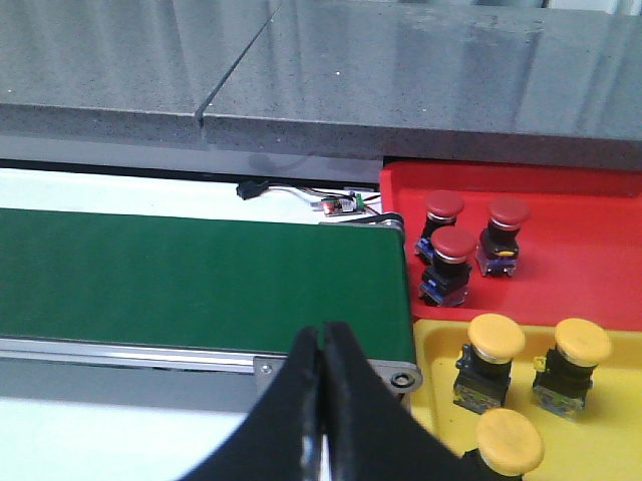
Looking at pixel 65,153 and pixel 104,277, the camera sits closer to pixel 104,277.
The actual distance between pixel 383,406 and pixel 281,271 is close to three hundred twenty-six millimetres.
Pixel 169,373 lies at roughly three hundred ninety-four millimetres from the camera.
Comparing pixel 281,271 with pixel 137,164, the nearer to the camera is pixel 281,271.
